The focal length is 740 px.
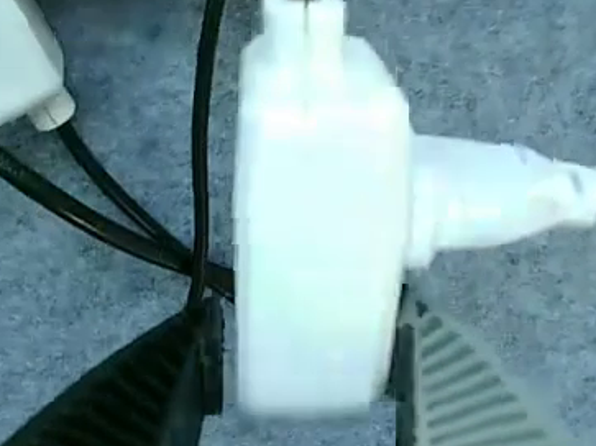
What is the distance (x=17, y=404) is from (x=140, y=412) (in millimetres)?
126

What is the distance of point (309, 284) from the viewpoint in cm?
10.6

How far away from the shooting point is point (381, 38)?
0.552 ft

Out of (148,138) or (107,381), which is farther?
(148,138)

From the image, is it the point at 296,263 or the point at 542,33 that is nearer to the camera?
the point at 296,263

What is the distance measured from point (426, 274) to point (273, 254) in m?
0.10

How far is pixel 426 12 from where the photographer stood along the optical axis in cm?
16.6

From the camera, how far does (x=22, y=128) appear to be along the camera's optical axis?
17.2 centimetres

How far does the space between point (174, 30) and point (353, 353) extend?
8.9 cm

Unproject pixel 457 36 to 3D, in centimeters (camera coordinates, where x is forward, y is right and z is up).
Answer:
(16.9, 3.6, 4.2)

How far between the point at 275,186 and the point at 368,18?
0.08 m

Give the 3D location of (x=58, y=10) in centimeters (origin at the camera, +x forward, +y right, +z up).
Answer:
(16.0, -5.2, 4.7)

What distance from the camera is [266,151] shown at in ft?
0.32

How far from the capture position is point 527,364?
21.5cm

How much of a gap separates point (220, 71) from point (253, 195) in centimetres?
7.7

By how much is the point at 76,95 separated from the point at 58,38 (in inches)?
0.53

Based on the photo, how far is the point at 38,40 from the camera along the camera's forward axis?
0.14 meters

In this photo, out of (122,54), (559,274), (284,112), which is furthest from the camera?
(559,274)

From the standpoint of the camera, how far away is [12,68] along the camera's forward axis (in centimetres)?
13.7

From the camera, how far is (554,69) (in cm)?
17.5

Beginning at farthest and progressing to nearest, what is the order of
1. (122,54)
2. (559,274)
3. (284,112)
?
(559,274)
(122,54)
(284,112)

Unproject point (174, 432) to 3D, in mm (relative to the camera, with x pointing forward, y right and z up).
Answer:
(100, -17, -28)

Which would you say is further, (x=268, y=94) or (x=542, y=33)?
(x=542, y=33)
